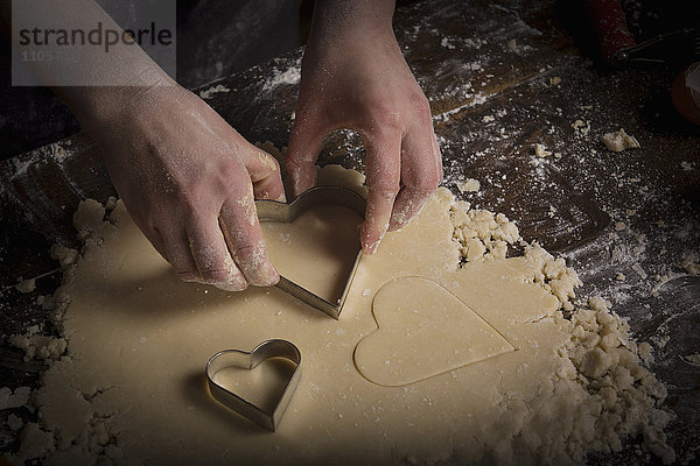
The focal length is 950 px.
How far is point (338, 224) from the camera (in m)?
0.590
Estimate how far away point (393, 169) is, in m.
0.545
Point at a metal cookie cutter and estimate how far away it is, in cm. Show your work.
Location: (296, 211)
Endpoints: (310, 189), (321, 310)
Size in the image = sqrt((321 - 310)^2 + (310 - 189)^2) = 121 px
Real size ≈ 7.5 cm
Depth = focal length * real size / size in the image = 950 * 7.5 / 121 = 58.9 cm
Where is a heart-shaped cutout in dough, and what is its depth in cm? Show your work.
Location: (422, 334)
Endpoints: (357, 344), (502, 334)
Size in the image = sqrt((502 - 357)^2 + (344 - 334)^2) = 145 px
Real size ≈ 8.4 cm
Depth = focal length * real size / size in the image = 950 * 8.4 / 145 = 55.0 cm
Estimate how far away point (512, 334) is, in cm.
55.4
